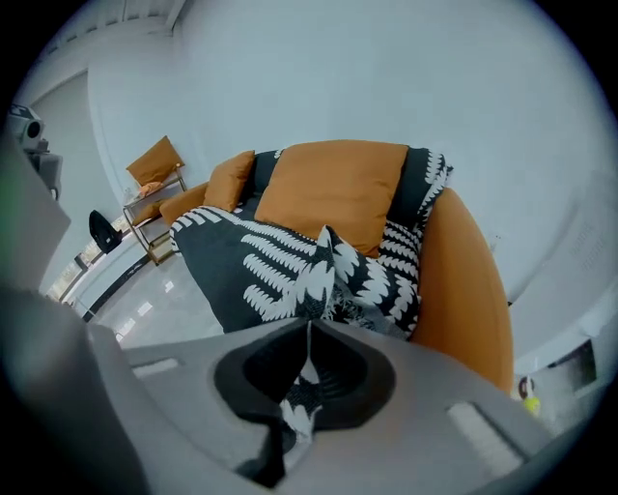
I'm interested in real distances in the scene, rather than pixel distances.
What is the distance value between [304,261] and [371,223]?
0.209m

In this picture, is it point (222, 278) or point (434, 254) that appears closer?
point (434, 254)

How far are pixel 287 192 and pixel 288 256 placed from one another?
250 mm

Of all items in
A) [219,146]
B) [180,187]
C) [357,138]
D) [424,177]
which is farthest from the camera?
[180,187]

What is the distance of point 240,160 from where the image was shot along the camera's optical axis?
0.780 metres

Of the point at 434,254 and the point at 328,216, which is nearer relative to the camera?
the point at 434,254

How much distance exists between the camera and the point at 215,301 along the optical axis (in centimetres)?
36.8

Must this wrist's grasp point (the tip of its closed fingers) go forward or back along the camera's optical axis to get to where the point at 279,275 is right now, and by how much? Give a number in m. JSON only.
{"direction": "forward", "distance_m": 0.268}

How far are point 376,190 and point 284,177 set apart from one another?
1.140 feet

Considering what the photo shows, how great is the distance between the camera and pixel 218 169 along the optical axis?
2.770 feet

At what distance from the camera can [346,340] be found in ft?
0.240

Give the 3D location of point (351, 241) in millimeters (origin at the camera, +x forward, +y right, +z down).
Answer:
(393, 119, -14)

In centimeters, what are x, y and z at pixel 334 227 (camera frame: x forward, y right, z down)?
(41.8, 7.5, -5.4)

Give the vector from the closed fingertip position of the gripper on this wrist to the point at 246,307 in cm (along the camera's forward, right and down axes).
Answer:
(21.9, -14.5, 9.8)

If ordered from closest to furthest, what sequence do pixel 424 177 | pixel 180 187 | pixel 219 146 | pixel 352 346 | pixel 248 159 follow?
pixel 352 346 → pixel 424 177 → pixel 248 159 → pixel 219 146 → pixel 180 187

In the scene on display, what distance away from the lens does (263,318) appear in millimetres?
297

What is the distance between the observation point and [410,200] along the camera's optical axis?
43.8 centimetres

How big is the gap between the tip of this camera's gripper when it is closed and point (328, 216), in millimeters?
358

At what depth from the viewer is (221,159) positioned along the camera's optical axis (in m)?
1.100

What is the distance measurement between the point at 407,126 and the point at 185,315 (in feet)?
4.999

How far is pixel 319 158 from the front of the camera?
46.9 cm

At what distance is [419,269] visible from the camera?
1.174 feet

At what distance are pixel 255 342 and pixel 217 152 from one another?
159.3 centimetres

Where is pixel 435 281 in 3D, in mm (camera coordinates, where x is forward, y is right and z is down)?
(244, 264, 74)

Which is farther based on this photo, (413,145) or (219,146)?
(219,146)

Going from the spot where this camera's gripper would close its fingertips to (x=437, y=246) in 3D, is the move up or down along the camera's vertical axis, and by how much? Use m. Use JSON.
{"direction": "up", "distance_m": 0.054}

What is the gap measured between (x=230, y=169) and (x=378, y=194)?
85.7 centimetres
